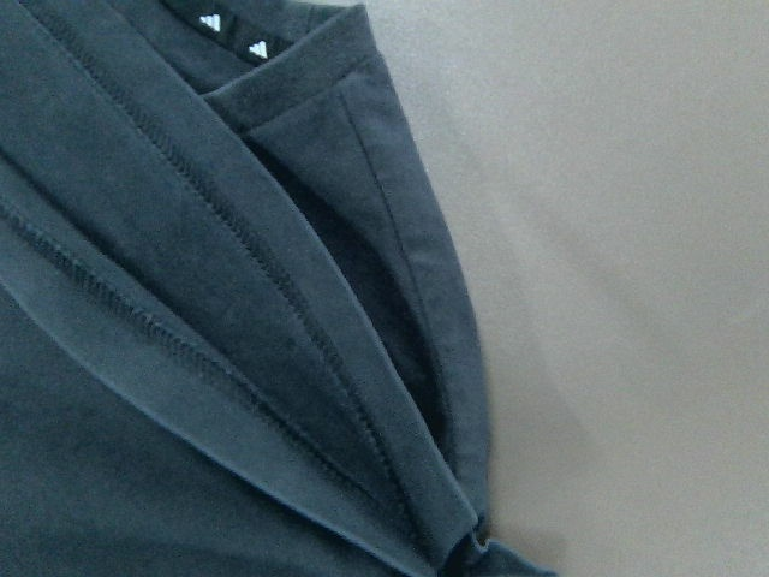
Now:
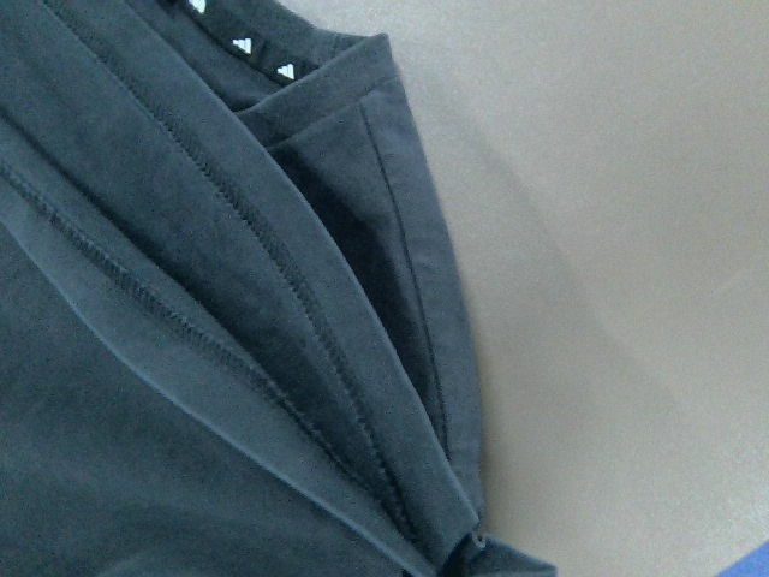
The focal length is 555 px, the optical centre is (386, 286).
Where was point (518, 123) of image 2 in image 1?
[515, 127]
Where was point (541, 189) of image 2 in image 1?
[541, 199]
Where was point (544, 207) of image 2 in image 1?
[545, 218]
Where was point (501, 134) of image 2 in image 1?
[497, 138]
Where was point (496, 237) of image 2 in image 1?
[492, 251]
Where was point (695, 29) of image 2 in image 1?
[705, 30]
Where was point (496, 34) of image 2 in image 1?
[492, 33]
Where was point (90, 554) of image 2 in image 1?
out of view
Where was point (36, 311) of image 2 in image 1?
out of view
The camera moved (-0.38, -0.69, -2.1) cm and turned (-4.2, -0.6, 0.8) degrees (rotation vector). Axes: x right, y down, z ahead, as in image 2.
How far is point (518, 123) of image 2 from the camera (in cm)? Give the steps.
Match in image 1: (515, 127)
Lens distortion: small
With the camera's turn undone = (515, 127) rotated by (4.2, 0.6, -0.8) degrees = (522, 80)
Disparity in y = 80 - 123 = -43 px
Pixels from centre = 80 - 286 = -206 px
Depth = (focal length · move down - pixels from centre · move ahead) / disparity = (555 · (-0.69) - (-206) · (-2.1)) / (-43) = (-382.95 - 432.6) / (-43) = -815.55 / (-43) = 19.0 cm
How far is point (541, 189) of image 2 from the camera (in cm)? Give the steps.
Match in image 1: (541, 199)
Lens distortion: small
With the camera's turn undone = (541, 199) rotated by (4.2, 0.6, -0.8) degrees = (548, 154)
Disparity in y = 154 - 189 = -35 px
Pixels from centre = 154 - 286 = -132 px
Depth = (focal length · move down - pixels from centre · move ahead) / disparity = (555 · (-0.69) - (-132) · (-2.1)) / (-35) = (-382.95 - 277.2) / (-35) = -660.15 / (-35) = 18.9 cm
